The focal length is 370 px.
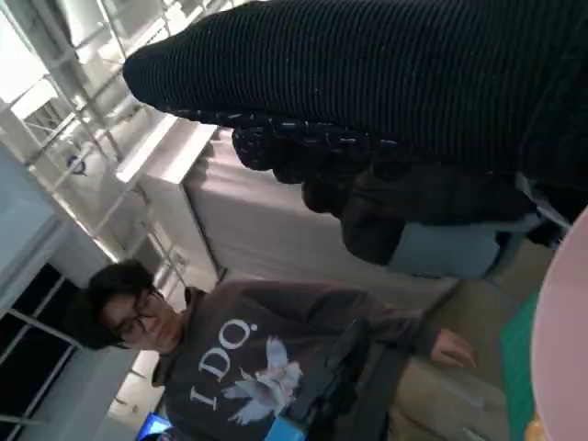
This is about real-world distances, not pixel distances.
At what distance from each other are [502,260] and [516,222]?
0.217m

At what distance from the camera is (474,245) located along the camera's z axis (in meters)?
1.331

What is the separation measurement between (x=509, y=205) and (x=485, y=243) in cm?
20.7

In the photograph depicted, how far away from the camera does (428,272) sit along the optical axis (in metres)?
1.464

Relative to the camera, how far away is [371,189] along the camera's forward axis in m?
1.382

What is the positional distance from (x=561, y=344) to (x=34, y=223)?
2.354m

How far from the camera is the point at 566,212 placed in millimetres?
1518

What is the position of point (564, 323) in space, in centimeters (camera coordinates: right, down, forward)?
(17.6, 6.8, 23.9)

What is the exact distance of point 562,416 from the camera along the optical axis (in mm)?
211

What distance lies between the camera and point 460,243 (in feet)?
4.341

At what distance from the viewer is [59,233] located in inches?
82.12

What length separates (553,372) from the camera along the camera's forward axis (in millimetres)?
226

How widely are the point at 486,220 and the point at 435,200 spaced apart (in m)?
0.179

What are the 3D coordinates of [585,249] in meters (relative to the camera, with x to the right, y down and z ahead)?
(0.196, 0.020, 0.247)

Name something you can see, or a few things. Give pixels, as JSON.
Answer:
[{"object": "seated person", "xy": [257, 367]}, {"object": "glove", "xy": [386, 83]}]
